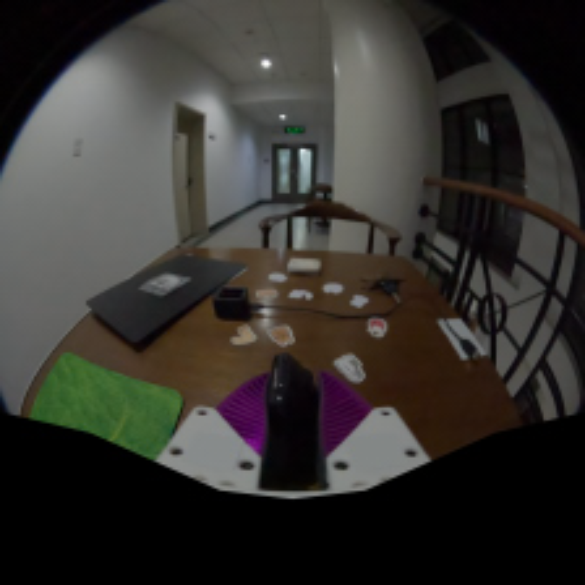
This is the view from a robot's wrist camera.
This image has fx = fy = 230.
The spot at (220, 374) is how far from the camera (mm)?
approx. 236 millimeters

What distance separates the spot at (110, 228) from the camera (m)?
approx. 1.408 meters

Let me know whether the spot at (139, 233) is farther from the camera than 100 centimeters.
yes

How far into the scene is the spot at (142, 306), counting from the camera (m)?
approx. 0.323 meters

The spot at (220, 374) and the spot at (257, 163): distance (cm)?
approx. 647.0 centimeters

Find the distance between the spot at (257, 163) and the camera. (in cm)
approx. 552.3 centimeters

